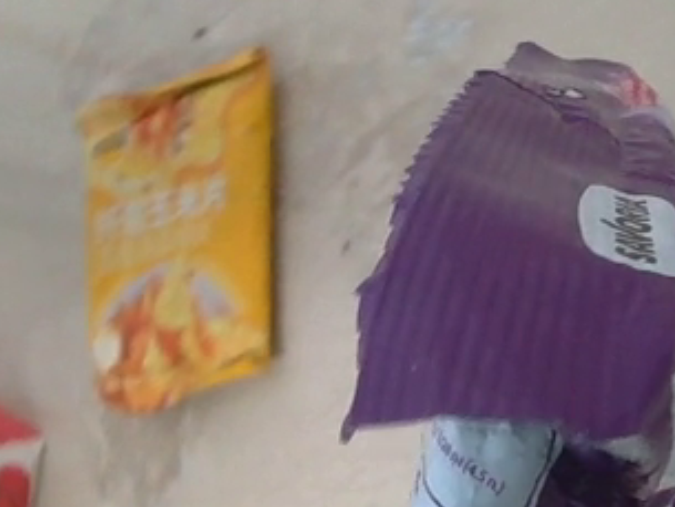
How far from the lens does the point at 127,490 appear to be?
0.417 m

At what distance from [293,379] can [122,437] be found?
0.130m

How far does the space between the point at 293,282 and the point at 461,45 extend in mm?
112

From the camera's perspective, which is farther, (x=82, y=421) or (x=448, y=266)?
(x=82, y=421)

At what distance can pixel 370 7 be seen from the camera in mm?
334

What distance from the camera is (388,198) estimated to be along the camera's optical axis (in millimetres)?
312

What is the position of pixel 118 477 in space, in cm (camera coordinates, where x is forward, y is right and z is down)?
(42.6, -10.4, 10.7)

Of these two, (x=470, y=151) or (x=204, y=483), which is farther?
(x=204, y=483)

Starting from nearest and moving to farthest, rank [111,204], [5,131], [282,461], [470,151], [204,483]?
[470,151]
[282,461]
[204,483]
[111,204]
[5,131]

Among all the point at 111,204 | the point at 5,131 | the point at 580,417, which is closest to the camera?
the point at 580,417

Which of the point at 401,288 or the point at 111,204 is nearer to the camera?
the point at 401,288

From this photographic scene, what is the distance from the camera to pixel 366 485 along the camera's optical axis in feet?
0.986

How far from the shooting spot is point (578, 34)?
0.261 m

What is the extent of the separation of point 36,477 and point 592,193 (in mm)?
464

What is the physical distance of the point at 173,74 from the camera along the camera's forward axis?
17.18 inches

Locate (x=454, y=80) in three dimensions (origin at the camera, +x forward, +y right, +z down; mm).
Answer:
(296, 40, -58)

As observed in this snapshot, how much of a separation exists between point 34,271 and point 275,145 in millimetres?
224

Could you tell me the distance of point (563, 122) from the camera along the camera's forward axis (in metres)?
0.088

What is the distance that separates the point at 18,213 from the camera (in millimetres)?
552

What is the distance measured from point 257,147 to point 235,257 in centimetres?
4.5

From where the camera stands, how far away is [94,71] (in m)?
0.502

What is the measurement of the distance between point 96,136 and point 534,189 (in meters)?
0.386

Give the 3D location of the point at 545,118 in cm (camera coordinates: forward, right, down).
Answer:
(8.9, 2.1, -1.4)
